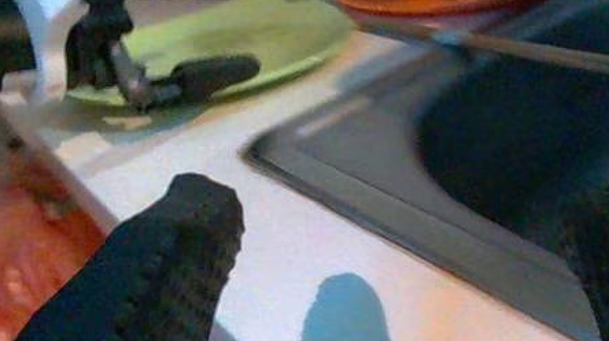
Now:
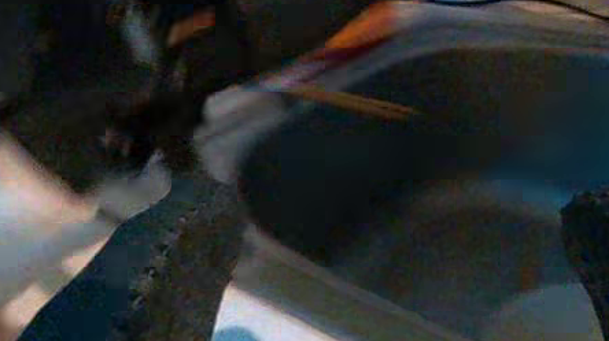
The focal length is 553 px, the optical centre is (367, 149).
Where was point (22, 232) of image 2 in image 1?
hidden
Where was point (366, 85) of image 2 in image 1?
[553, 34]
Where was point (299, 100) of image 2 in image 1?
[476, 52]
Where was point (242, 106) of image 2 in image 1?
[416, 58]
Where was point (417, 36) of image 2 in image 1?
out of view
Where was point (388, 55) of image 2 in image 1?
[572, 3]
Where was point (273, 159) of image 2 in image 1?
[452, 118]
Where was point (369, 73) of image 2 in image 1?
[552, 22]
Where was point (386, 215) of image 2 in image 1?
[561, 188]
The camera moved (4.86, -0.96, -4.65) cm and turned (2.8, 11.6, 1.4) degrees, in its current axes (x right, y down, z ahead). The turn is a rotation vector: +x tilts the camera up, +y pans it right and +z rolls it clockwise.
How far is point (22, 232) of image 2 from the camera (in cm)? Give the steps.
In image 1: hidden, so can't triangulate
Depth by eye ≈ 28.7 cm
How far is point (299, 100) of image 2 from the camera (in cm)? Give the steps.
In image 1: (476, 52)
Lens distortion: small
Corrected for the turn = (476, 52) rotated by (-2.8, -11.6, -1.4) degrees = (360, 80)
Parallax in x = 360 - 299 = 61 px
Pixels from centre = 360 - 367 = -7 px
Depth = (focal length · move right - pixels from centre · move ahead) / parallax = (553 · 4.86 - (-7) · (-4.65)) / 61 = (2687.58 - 32.55) / 61 = 2655.03 / 61 = 43.5 cm
